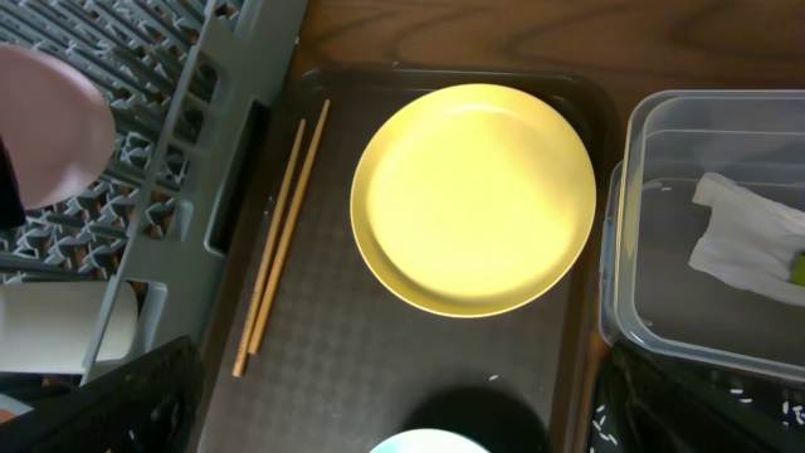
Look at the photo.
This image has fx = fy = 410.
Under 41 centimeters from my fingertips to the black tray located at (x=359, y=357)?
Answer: yes
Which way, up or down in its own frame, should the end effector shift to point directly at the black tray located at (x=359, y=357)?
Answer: down
